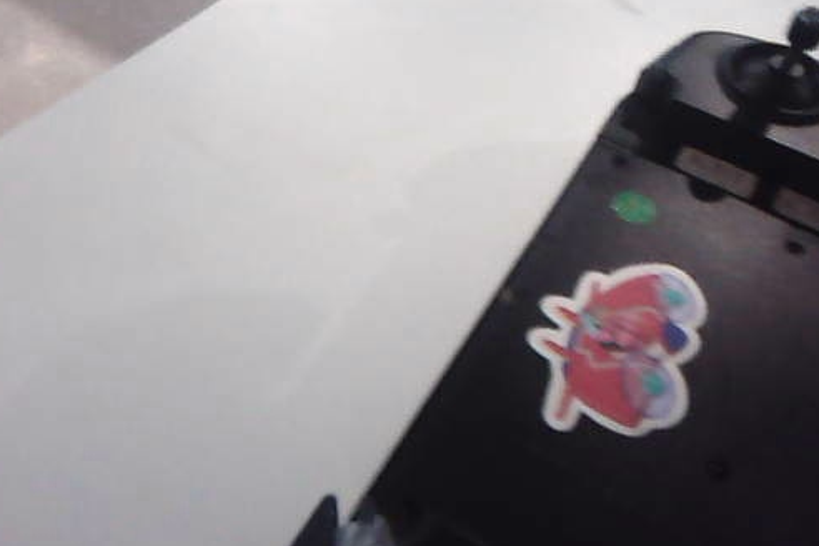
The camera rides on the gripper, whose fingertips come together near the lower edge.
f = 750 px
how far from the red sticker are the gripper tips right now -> The fingertips are 87 millimetres from the red sticker.
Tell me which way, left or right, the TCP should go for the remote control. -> From what I can see, right.
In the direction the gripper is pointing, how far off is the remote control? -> Still 51 millimetres.
